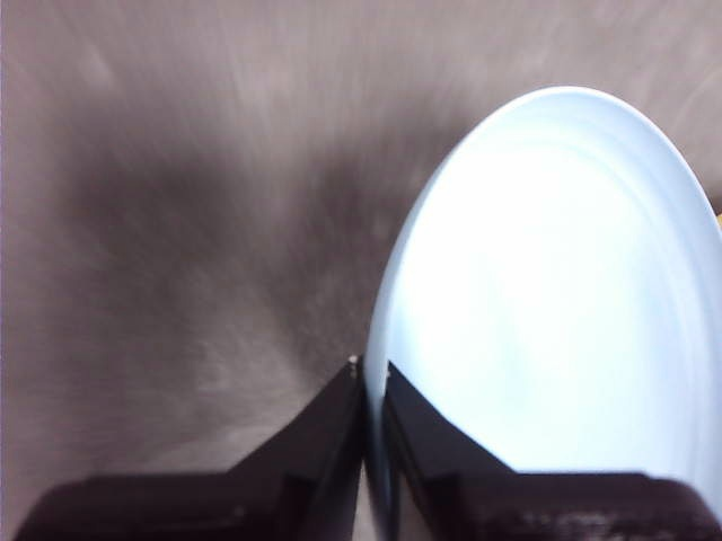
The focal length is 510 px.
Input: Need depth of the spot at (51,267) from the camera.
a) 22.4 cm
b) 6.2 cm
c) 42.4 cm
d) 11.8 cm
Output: a) 22.4 cm
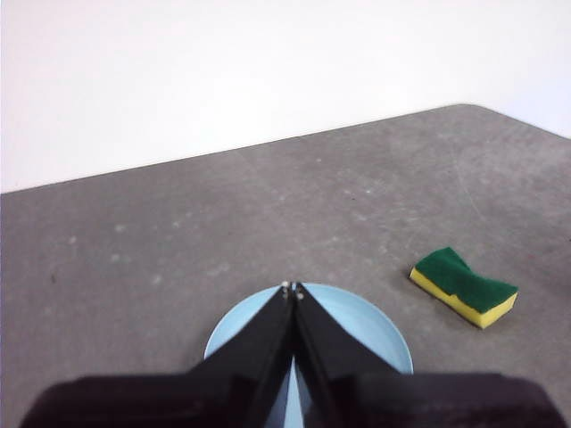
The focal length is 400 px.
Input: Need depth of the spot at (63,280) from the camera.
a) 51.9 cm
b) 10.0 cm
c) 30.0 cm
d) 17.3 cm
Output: a) 51.9 cm
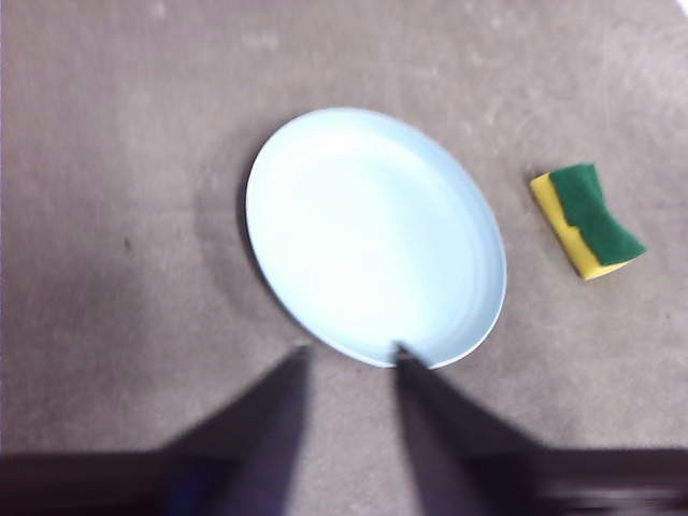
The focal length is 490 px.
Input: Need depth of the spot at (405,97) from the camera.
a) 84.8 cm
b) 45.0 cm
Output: b) 45.0 cm
